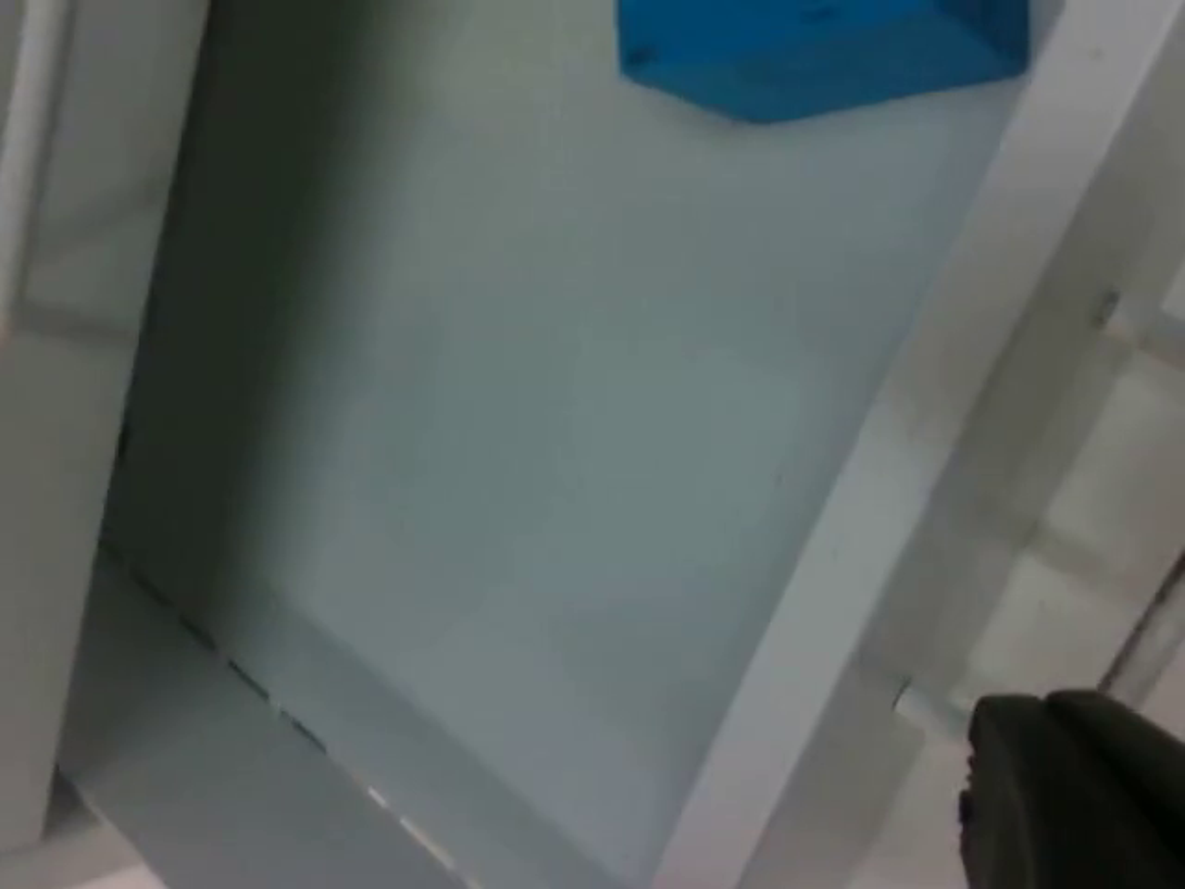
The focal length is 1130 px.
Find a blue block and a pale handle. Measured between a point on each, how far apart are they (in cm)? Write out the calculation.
Blue block: pixel (815, 39), depth ≈ 17.0 cm
Pale handle: pixel (1156, 630), depth ≈ 18.4 cm
Gap in the image plane ≈ 10.6 cm
Depth gap = 18.4 - 17.0 = 1.4 cm
Distance = sqrt(gap in the image plane^2 + depth gap^2) = sqrt(10.6^2 + 1.4^2) = 10.7 cm
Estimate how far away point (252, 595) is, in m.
0.33
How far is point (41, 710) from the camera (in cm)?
24.0
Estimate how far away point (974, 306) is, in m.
0.14
